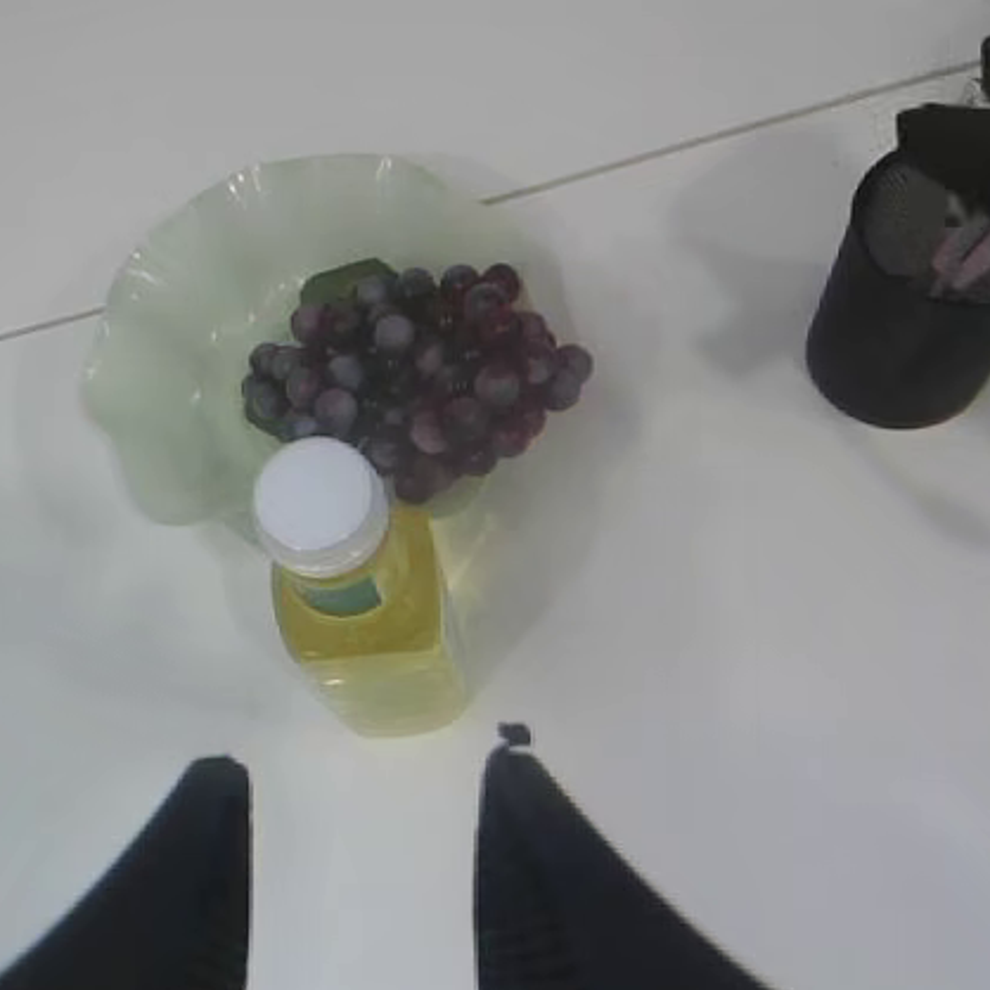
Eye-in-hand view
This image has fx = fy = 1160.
lateral offset of the grape seen at column 394, row 330 from the gripper fingers? (Unit: millimetres)
Answer: right by 18 mm
Along the viewing direction, how far away is the bottle seen at column 356, row 579? (Unit: millimetres)
Answer: 372 mm
Camera distance of the grape seen at column 394, row 330? (Unit: millimetres)
Answer: 514 mm
